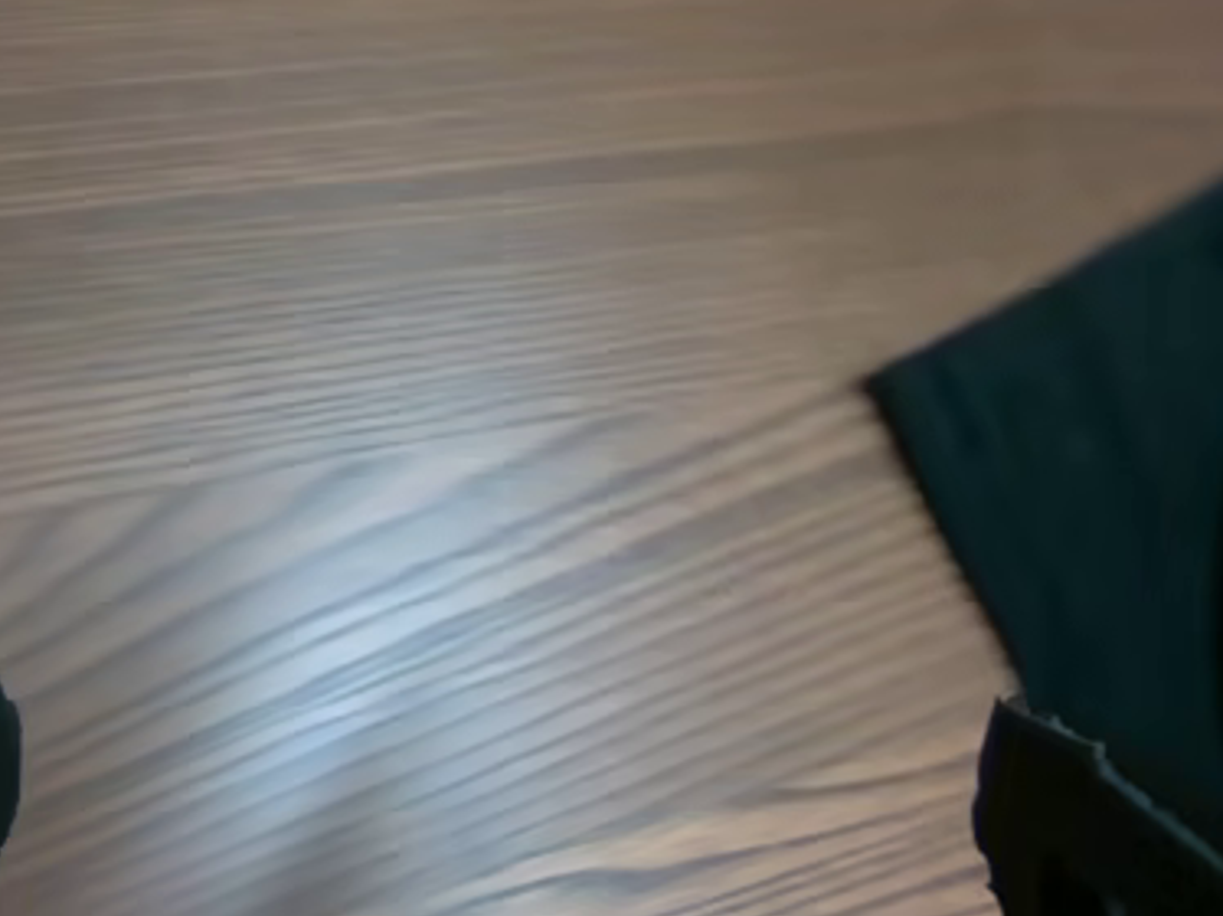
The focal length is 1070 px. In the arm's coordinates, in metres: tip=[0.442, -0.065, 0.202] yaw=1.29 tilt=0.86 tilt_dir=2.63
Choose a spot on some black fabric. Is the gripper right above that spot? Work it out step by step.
Black fabric: at (1218, 440)
Where the gripper would land: (298, 757)
Gap right in the picture ≈ 0.338 m
Gap up in the picture ≈ 0.116 m
Picture right, in the arm's axes = (cos(yaw), sin(yaw)) = (cos(1.29), sin(1.29)) = (0.277, 0.961)
Picture up, in the arm's axes = (-sin(yaw), cos(yaw)) = (-0.961, 0.277)
Move = gap right × picture right + gap up × picture up = 0.338 × (0.277, 0.961) + 0.116 × (-0.961, 0.277) = (-0.018, 0.357) m
Target = tip + move = (0.442, -0.065) + (-0.018, 0.357) = (0.424, 0.292) m
Distance to move = √((-0.018)² + 0.357²) = 0.357 m
Lined up (within 0.02 m)? 0.357 ≥ 0.02, so no
